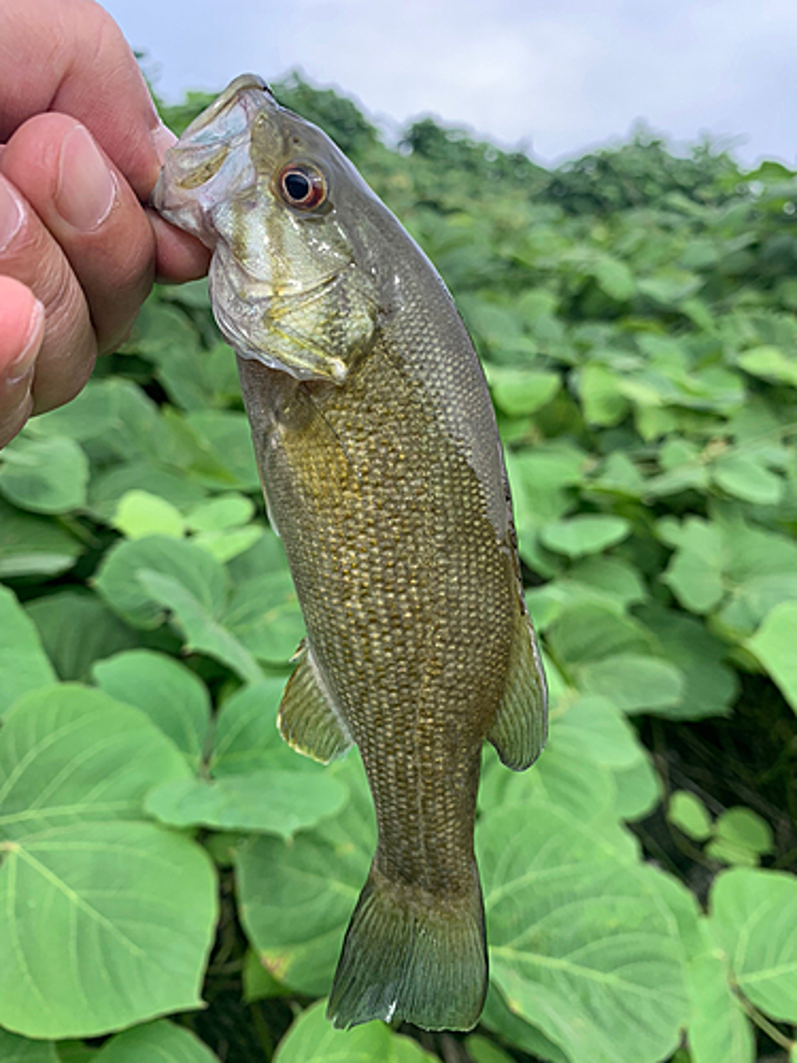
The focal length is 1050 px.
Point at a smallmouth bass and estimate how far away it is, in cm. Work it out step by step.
Location: (370, 528)
Edges: (262, 81), (472, 1025)
Apparent span = √((472 − 262)² + (1025 − 81)²) = 967 px
Actual span ≈ 20.0 cm
Depth = focal length × actual span / apparent span = 1050 × 20.0 / 967 = 21.7 cm
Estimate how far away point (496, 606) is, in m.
0.219
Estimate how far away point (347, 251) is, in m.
0.218
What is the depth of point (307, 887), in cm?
31.6
